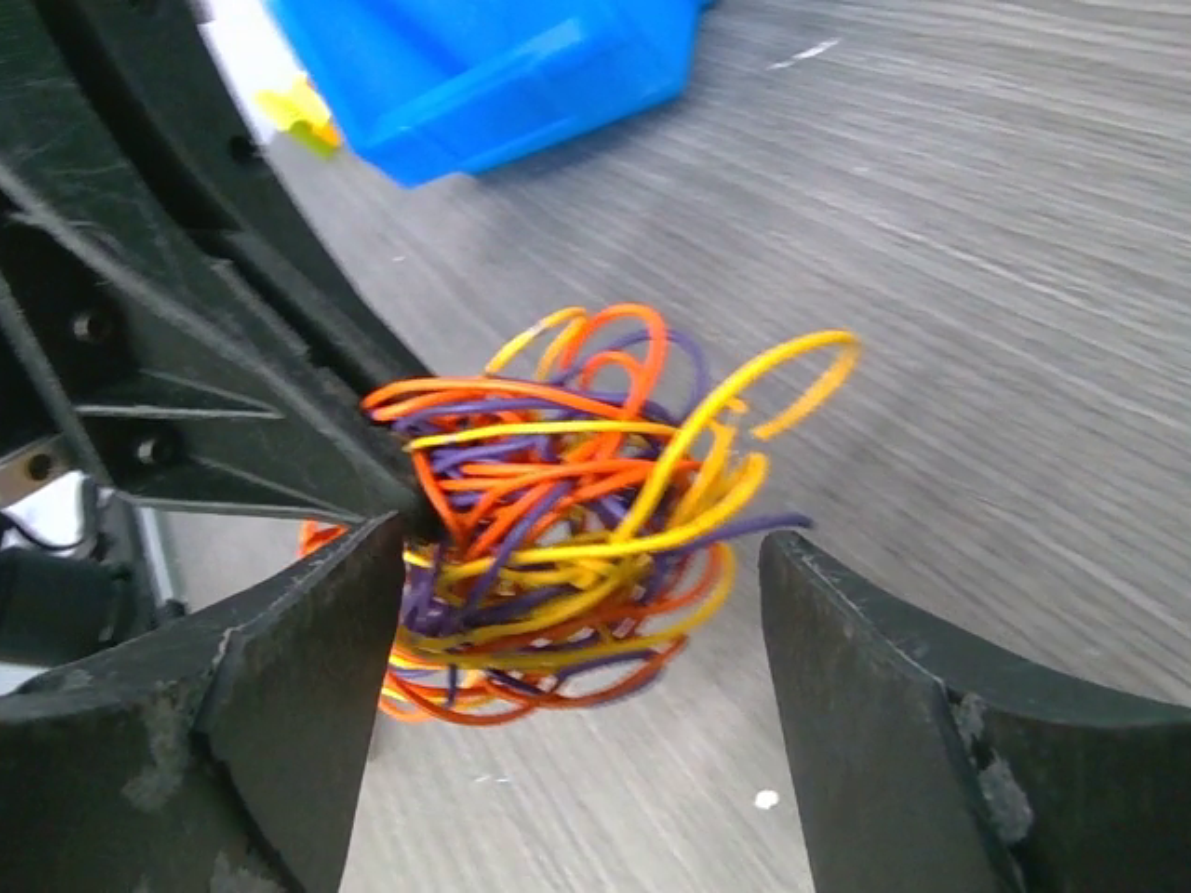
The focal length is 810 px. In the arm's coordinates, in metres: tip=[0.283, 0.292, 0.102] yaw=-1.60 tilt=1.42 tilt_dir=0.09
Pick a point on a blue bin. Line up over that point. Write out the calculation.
Blue bin: at (460, 82)
Where the gripper would land: (578, 540)
Gap right in the picture: about -0.082 m
Gap up in the picture: about 0.220 m
Picture right, in the arm's axes = (cos(yaw), sin(yaw)) = (cos(-1.60), sin(-1.60)) = (-0.029, -1.000)
Picture up, in the arm's axes = (-sin(yaw), cos(yaw)) = (1.000, -0.029)
Move = gap right * picture right + gap up * picture up = -0.082 * (-0.029, -1.000) + 0.220 * (1.000, -0.029) = (0.222, 0.076) m
Target = tip + move = (0.283, 0.292) + (0.222, 0.076) = (0.505, 0.368) m
Length of the move = sqrt(0.222^2 + 0.076^2) = 0.235 m
Lined up before the move (within 0.02 m)? 0.235 >= 0.02, so no
